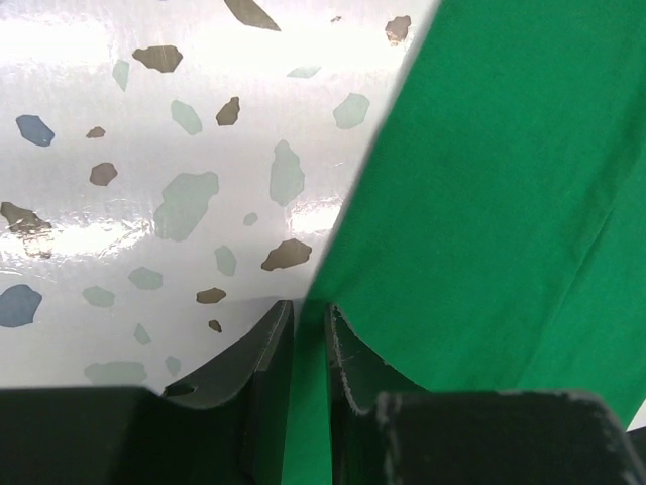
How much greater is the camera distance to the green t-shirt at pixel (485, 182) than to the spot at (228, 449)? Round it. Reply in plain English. The green t-shirt at pixel (485, 182) sits deeper in the scene than the spot at (228, 449), by 0.10 metres.
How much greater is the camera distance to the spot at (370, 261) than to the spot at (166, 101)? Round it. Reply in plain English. The spot at (370, 261) sits deeper in the scene than the spot at (166, 101), by 0.03 metres.
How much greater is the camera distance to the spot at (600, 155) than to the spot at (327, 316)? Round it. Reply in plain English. The spot at (600, 155) sits deeper in the scene than the spot at (327, 316), by 0.04 metres.
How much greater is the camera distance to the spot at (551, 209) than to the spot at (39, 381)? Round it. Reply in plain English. The spot at (551, 209) sits deeper in the scene than the spot at (39, 381), by 0.04 metres.
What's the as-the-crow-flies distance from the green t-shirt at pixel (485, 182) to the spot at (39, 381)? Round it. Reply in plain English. Measured in 3D, the distance from the green t-shirt at pixel (485, 182) to the spot at (39, 381) is 0.18 metres.
